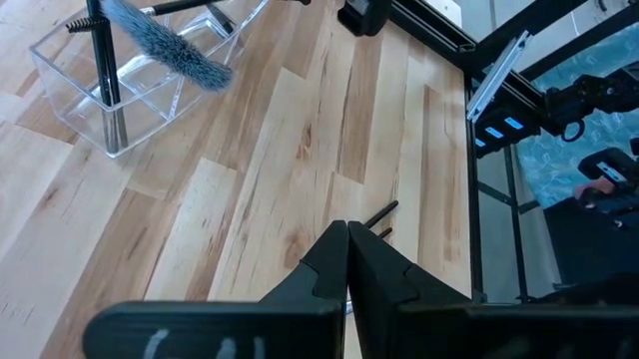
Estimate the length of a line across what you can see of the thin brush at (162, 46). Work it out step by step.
Actual size ~ 1.7 cm
Edge pixels: (155, 59), (172, 32)
Apparent size = sqrt((172 - 155)**2 + (59 - 32)**2) = 32 px
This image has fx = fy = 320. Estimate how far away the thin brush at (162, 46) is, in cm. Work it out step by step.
Distance from the camera = focal length * actual size / apparent size = 320 * 1.7 / 32 = 17.0 cm
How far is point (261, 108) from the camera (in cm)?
34.0
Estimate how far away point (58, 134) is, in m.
0.24
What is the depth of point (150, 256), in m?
0.25
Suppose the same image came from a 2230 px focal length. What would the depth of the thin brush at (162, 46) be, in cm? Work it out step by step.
Distance from the camera = focal length * actual size / apparent size = 2230 * 1.7 / 32 = 118.5 cm
